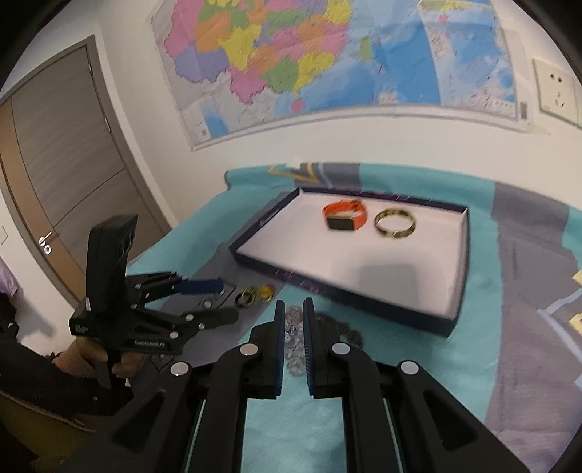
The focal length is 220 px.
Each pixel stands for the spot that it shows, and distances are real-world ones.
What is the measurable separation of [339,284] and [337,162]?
280 mm

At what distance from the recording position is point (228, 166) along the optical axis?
657 millimetres

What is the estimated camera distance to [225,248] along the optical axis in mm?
377

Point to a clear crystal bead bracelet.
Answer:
(294, 340)

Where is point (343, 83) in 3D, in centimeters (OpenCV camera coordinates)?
(9.0, -29.5, 30.1)

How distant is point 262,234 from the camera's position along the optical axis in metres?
0.355

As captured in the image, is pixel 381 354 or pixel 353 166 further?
pixel 353 166

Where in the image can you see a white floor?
(388, 267)

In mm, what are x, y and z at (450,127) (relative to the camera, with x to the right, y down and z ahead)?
(247, -194, 244)

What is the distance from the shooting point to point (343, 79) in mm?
296

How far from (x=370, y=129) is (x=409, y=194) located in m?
0.135

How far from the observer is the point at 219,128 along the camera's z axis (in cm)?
56.4

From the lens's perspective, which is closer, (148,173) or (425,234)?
(425,234)

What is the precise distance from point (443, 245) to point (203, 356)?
1.056 ft

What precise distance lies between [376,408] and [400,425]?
1.6 centimetres

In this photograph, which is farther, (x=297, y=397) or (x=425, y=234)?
(x=425, y=234)

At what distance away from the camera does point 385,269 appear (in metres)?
0.242

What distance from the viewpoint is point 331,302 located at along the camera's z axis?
0.767 feet

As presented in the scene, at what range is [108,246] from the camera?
0.424ft
